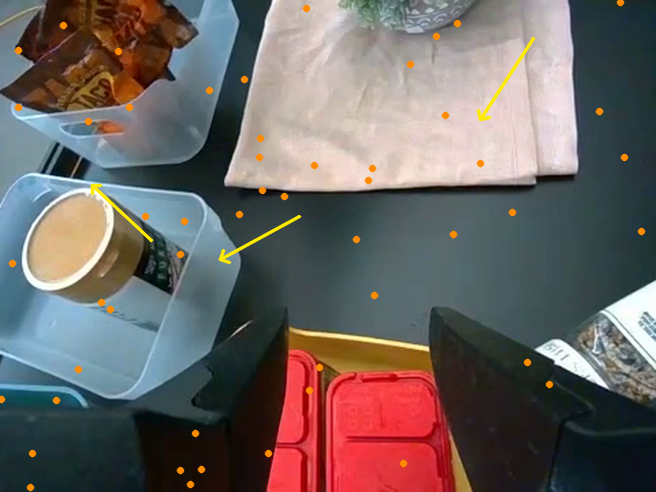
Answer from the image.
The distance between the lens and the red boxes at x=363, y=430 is 173 mm.
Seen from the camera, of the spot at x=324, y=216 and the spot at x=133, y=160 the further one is the spot at x=133, y=160.
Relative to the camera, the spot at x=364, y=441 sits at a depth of 172 mm.
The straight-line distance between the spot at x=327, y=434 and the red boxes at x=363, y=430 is 15 mm.
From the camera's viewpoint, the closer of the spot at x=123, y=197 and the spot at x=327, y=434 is the spot at x=327, y=434.
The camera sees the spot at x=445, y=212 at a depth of 293 mm.
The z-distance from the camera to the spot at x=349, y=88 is 353 mm.
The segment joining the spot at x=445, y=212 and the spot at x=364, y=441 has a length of 168 mm.
